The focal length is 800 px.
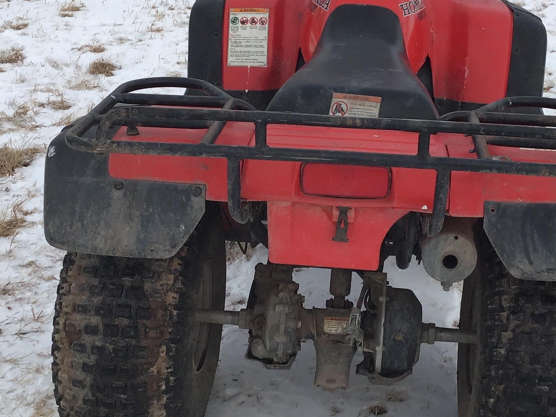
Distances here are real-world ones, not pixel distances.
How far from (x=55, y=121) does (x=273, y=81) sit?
6.89 feet

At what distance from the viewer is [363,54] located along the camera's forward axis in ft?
8.74

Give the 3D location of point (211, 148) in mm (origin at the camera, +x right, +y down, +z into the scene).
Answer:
(-157, -144, 1925)

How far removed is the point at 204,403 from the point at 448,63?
173 centimetres

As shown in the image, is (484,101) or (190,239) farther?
(484,101)

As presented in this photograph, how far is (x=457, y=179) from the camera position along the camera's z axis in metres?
2.01

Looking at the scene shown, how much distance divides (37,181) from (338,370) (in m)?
2.54

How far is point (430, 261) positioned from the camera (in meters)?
2.14

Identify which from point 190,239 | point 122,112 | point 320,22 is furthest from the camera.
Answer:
point 320,22

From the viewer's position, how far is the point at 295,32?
136 inches

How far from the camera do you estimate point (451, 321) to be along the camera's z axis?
3290mm

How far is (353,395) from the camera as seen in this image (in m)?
2.90

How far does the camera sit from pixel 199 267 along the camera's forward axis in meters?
2.42

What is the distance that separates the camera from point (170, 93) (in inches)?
207

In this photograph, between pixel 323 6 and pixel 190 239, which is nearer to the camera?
pixel 190 239

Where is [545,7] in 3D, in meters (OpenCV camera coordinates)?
(2.30, -1.73, 6.75)

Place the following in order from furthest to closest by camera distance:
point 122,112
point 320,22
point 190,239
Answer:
point 320,22, point 190,239, point 122,112

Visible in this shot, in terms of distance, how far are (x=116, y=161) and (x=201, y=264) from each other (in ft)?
1.62

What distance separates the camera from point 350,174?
207cm

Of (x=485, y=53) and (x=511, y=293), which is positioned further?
(x=485, y=53)

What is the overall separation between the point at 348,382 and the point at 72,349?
872 mm

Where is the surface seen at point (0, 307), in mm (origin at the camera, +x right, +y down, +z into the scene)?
(-1159, 415, 3439)

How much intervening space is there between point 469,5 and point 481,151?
161 centimetres
